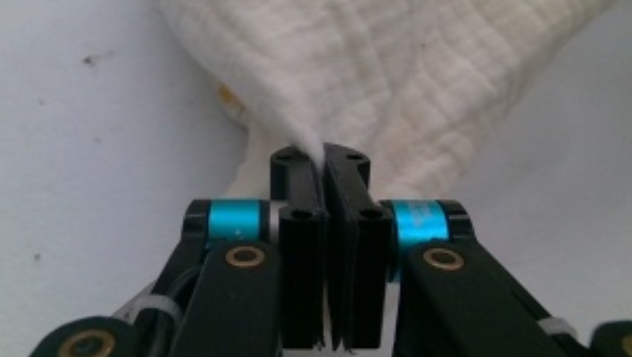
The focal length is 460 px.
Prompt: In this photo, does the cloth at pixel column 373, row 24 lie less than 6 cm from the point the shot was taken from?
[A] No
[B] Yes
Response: [A] No

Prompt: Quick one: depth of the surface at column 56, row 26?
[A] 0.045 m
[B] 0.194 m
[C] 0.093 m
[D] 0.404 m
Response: [B] 0.194 m

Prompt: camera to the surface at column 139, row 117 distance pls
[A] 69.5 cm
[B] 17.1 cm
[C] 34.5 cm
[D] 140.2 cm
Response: [B] 17.1 cm

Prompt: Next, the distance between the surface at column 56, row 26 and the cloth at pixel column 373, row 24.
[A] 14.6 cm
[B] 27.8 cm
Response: [A] 14.6 cm

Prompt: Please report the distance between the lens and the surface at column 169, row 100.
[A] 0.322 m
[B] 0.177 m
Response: [B] 0.177 m

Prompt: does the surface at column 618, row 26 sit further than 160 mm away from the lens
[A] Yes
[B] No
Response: [A] Yes

